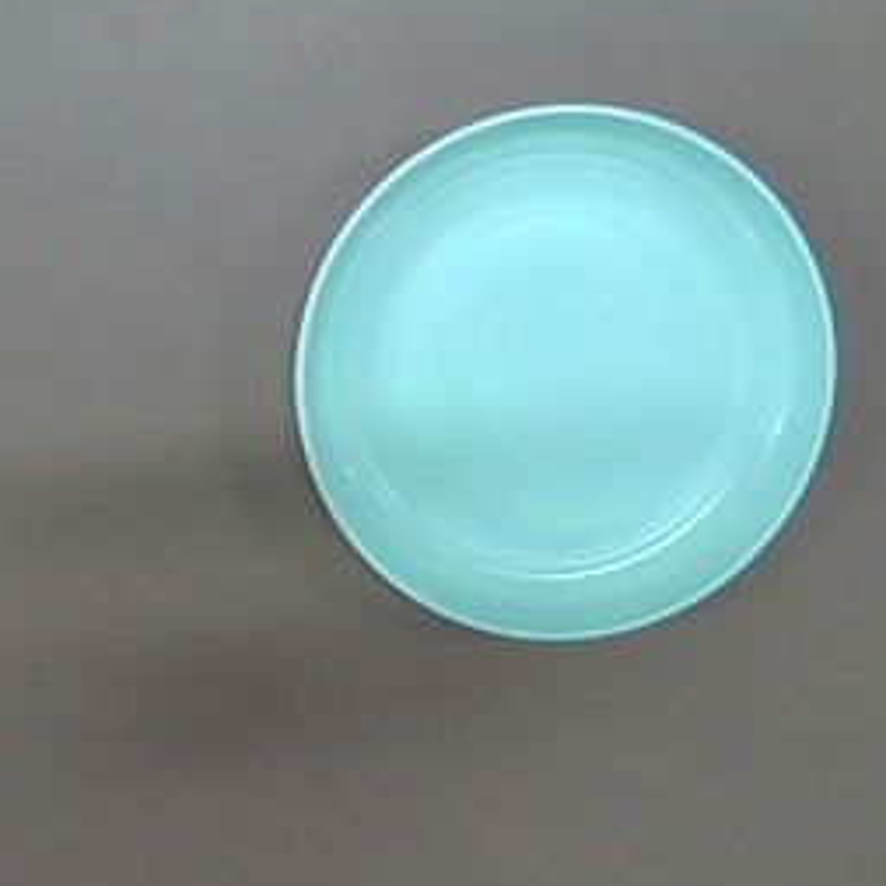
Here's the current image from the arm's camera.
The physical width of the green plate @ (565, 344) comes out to 7.7 inches.
